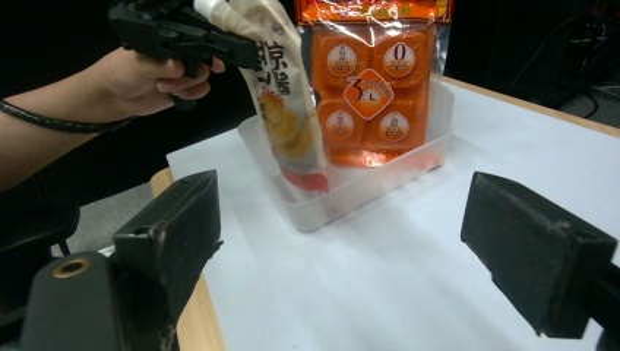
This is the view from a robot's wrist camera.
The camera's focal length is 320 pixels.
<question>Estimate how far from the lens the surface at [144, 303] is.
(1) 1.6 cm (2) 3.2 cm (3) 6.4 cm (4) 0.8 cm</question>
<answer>3</answer>
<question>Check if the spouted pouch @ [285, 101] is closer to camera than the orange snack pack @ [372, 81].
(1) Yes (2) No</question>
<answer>1</answer>
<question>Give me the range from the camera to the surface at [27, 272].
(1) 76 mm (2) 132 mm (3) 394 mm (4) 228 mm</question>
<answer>3</answer>
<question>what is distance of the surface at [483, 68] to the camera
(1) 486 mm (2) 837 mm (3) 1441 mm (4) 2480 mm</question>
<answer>3</answer>
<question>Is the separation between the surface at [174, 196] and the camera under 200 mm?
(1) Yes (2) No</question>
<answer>1</answer>
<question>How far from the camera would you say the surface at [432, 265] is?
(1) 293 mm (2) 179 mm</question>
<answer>1</answer>
